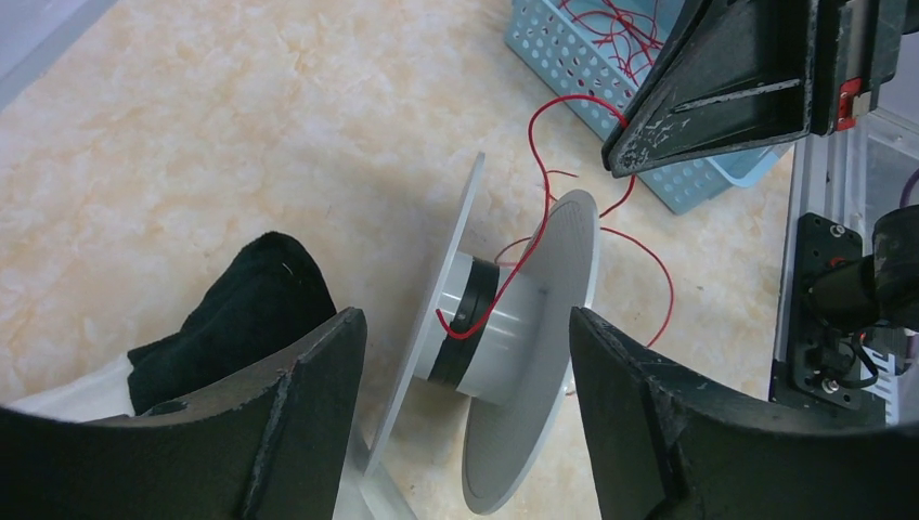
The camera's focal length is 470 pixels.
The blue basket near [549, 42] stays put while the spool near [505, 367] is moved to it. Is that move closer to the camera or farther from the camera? farther
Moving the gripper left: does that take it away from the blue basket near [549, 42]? yes
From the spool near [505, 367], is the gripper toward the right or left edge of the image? left
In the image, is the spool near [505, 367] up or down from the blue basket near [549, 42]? down
